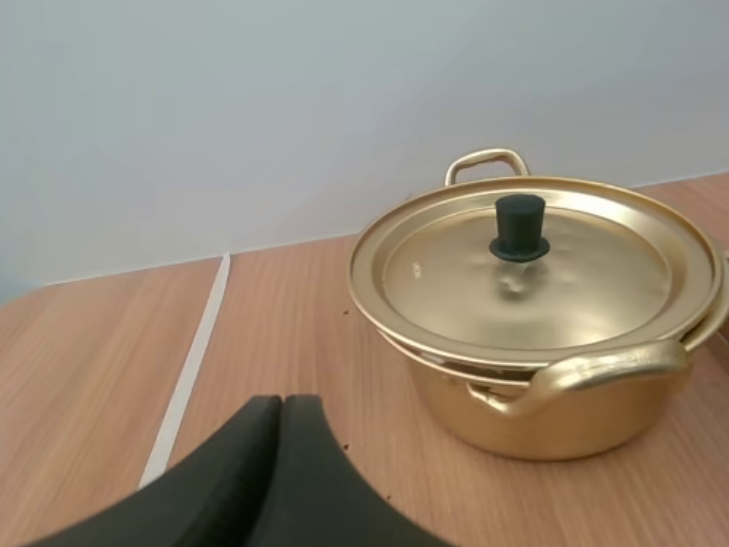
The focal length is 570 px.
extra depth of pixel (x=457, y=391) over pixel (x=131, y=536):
176 mm.
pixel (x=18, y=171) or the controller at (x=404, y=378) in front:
Not in frame.
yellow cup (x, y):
Yellow cup not visible.
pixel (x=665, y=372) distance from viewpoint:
184 mm.
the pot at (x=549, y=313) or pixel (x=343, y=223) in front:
The pot at (x=549, y=313).
